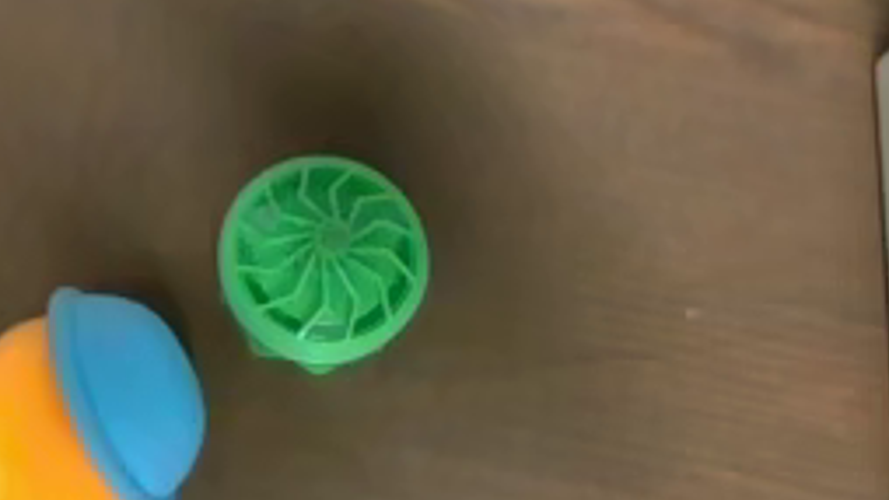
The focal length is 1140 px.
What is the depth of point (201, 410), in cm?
26.0
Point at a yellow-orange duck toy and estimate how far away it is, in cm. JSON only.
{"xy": [64, 445], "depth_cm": 24.4}
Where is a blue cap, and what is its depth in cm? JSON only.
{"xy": [120, 358], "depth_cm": 24.4}
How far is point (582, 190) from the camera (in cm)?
32.4
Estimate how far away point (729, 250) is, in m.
0.324
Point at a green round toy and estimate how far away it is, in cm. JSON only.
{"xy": [323, 243], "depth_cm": 27.6}
